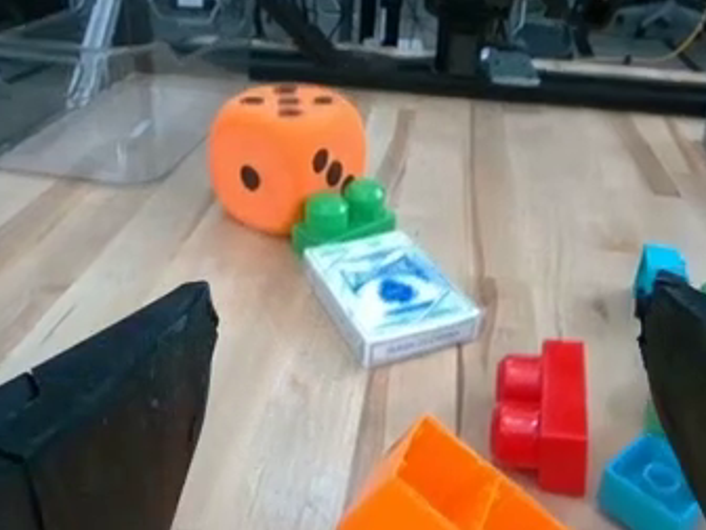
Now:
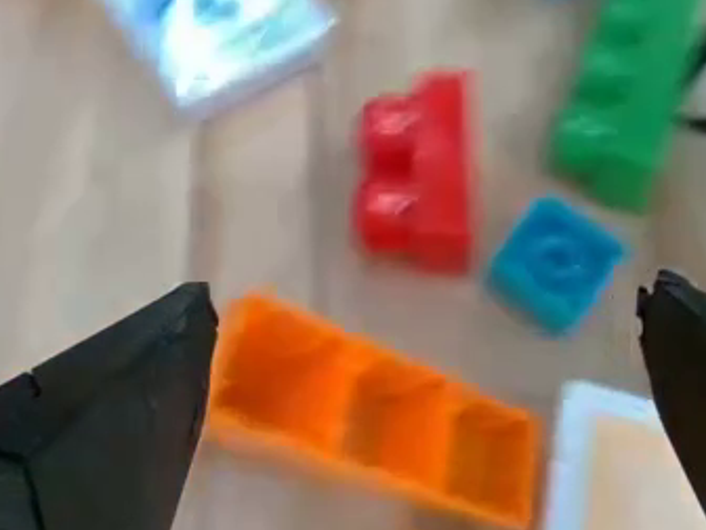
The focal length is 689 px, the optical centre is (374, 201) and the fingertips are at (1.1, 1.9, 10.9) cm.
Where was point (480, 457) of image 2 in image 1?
out of view
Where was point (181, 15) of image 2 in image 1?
[369, 294]
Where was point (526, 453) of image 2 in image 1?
out of view
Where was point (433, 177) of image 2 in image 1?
[557, 403]
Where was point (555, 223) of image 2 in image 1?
[657, 453]
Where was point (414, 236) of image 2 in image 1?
[543, 442]
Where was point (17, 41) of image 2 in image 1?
[248, 302]
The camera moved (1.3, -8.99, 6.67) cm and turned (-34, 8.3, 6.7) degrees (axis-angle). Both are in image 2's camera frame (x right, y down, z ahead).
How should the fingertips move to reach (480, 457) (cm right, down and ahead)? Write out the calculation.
Same point in image 1: out of view, so can't triangulate
Depth by eye ~ 19.0 cm
Right of the camera = (x - centre x) * depth / focal length = (480 - 374) * 19.0 / 689 = 2.9 cm
Down from the camera = (y - centre y) * depth / focal length = (457 - 201) * 19.0 / 689 = 7.1 cm
From the fingertips = (right, down, depth) - fingertips = (2.9, 7.1, 19.0) - (1.1, 1.9, 10.9) = (1.8, 5.2, 8.1) cm
Between the fingers? no
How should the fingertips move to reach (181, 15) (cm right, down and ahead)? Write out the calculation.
Same point in image 1: (369, 294)
Lens distortion: small
Without the rotation = (369, 294) rotated by (34, -8.3, -6.7) degrees = (245, -134)
Shift in y = -134 - 15 = -149 px
Pixels from centre = -134 - 201 = -335 px
Depth = (focal length * move down - pixels from centre * move ahead) / shift = (689 * (-8.99) - (-335) * 6.67) / (-149) = (-6194.11 - (-2234.45)) / (-149) = -3959.66 / (-149) = 26.6 cm
Right of the camera = (x - centre x) * depth / focal length = (181 - 374) * 26.6 / 689 = -7.5 cm
Down from the camera = (y - centre y) * depth / focal length = (15 - 201) * 26.6 / 689 = -7.2 cm
From the fingertips = (right, down, depth) - fingertips = (-7.5, -7.2, 26.6) - (1.1, 1.9, 10.9) = (-8.6, -9.1, 15.7) cm
Between the fingers? no
